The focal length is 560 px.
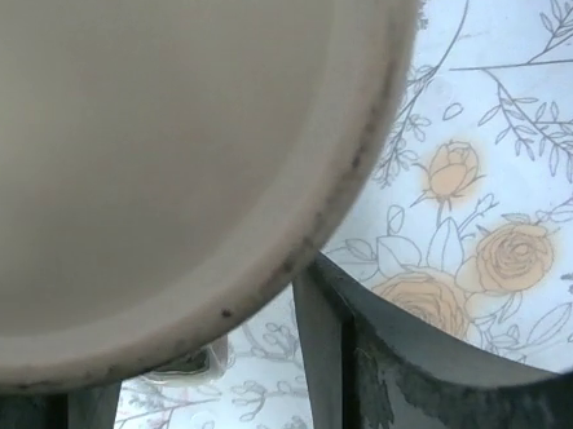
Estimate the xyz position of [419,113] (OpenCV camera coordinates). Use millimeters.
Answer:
(43, -34, 189)

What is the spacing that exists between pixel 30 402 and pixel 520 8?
17.8 cm

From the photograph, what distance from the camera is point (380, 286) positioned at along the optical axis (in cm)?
20.7

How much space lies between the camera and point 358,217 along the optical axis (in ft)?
0.65

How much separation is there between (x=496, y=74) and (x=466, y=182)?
37 mm

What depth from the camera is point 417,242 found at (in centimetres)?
20.3

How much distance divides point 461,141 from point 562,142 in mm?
33

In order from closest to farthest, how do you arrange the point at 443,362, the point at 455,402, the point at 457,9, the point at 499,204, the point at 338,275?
the point at 455,402 < the point at 443,362 < the point at 338,275 < the point at 457,9 < the point at 499,204

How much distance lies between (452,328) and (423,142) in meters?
0.07

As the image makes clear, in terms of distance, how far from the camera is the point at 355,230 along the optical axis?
7.88 inches

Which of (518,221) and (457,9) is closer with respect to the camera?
(457,9)

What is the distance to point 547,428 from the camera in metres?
0.05

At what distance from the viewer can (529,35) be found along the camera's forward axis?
184 millimetres

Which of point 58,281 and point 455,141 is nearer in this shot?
point 58,281

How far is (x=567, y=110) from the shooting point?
19.3 cm

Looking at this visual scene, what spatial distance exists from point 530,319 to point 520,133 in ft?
0.23

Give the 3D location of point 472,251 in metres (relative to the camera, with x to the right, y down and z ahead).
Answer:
(0.064, 0.013, 0.205)

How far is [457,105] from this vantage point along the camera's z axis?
0.19 meters

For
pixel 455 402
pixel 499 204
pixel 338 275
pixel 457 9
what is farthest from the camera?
pixel 499 204

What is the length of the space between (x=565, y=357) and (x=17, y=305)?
0.21 metres

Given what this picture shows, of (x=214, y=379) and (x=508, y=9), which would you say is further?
(x=214, y=379)

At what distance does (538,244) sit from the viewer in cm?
20.6

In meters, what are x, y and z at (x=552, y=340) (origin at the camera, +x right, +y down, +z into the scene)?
(0.096, 0.046, 0.218)
